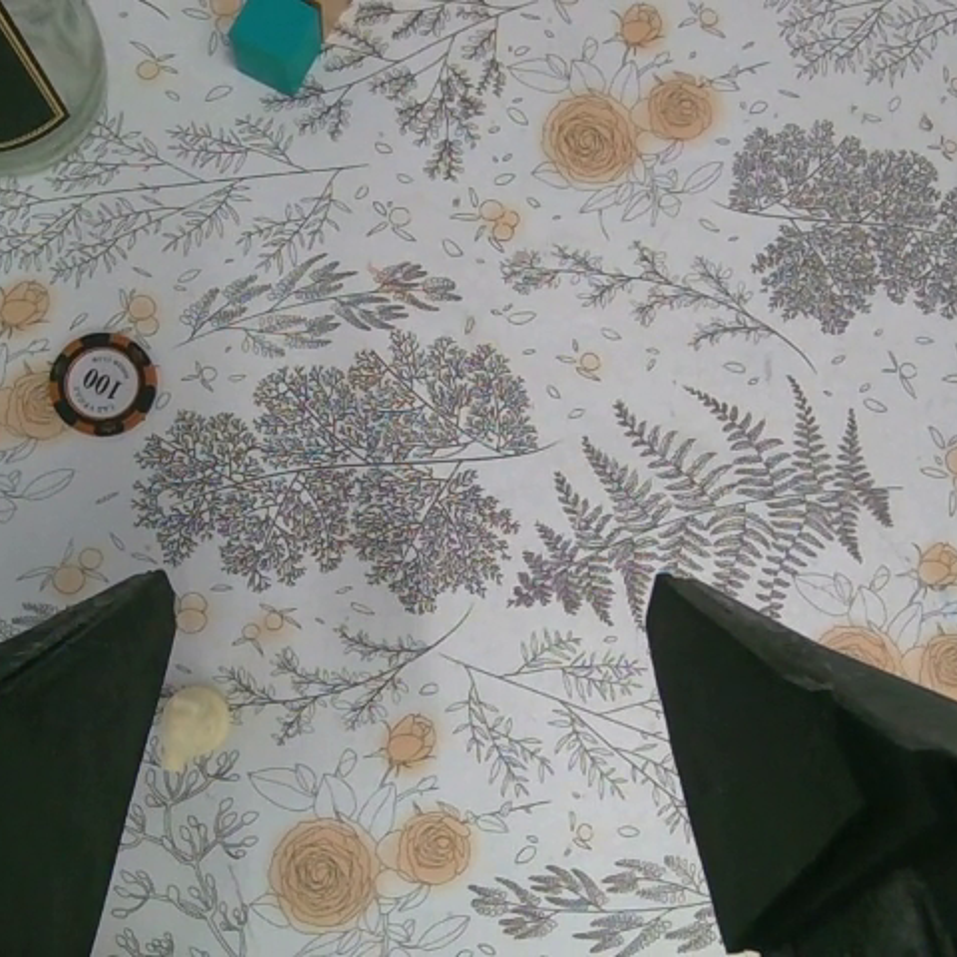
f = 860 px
Query: Keeping the poker chip seen at x=102, y=383 visible while masking the teal cube seen at x=272, y=48, from which side of the image should a card slide in: right or left?
Result: right
Query: For a person facing the camera, which one is on their left, the poker chip seen at x=102, y=383 or the teal cube seen at x=272, y=48?
Result: the teal cube
Query: After rotating the image 180 degrees, would the teal cube seen at x=272, y=48 be shown higher than the poker chip seen at x=102, y=383?
Result: no
